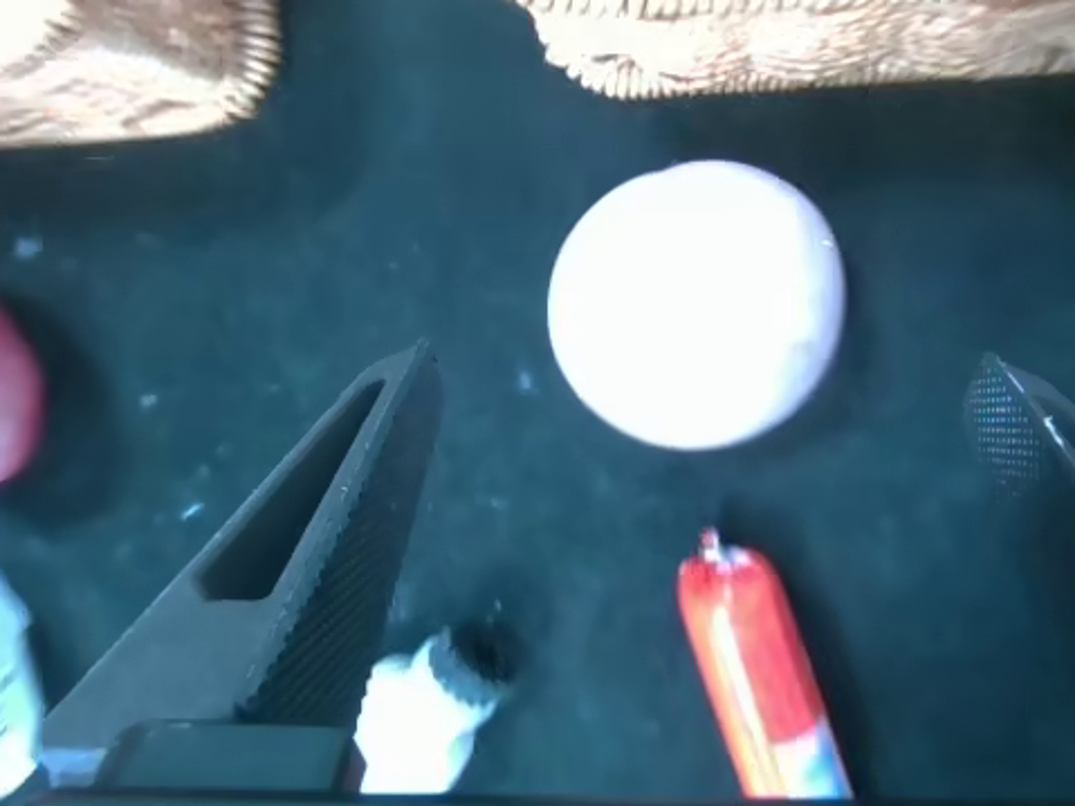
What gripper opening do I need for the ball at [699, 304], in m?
I'd estimate 0.066 meters.
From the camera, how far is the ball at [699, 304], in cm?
That's 14.7 centimeters.
